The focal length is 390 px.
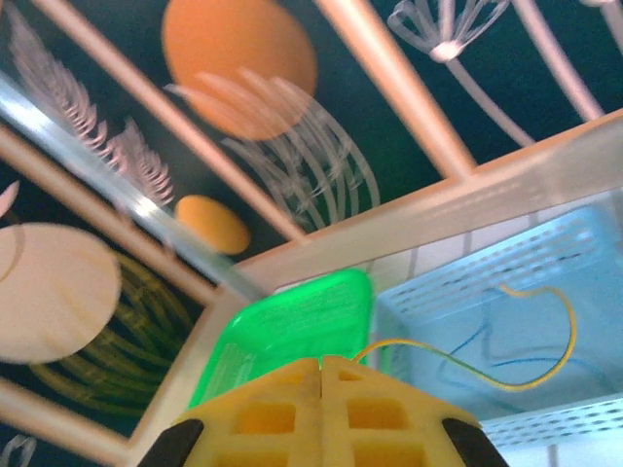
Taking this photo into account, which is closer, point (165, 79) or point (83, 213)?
point (165, 79)

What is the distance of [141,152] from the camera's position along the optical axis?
743mm

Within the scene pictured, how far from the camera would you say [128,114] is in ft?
2.229

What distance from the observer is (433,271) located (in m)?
0.504

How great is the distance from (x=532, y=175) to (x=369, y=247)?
12.08 inches

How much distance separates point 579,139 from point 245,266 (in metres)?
0.702

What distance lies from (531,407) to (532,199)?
0.292 m

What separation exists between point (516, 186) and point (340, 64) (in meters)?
0.298

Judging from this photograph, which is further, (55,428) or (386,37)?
(55,428)

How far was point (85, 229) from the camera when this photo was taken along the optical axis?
0.768 meters

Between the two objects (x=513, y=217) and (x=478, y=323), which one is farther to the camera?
(x=513, y=217)

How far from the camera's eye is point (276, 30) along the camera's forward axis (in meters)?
0.486

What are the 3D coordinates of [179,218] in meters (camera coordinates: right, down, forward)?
(-0.298, -0.043, 0.871)

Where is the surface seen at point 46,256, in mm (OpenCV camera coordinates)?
(-493, 35, 708)

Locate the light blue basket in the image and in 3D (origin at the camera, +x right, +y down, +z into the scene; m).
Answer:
(545, 253), at (0.280, 0.019, 0.456)

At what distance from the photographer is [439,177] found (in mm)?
572

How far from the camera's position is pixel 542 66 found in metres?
0.422

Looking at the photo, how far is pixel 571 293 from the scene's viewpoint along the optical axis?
0.441 m
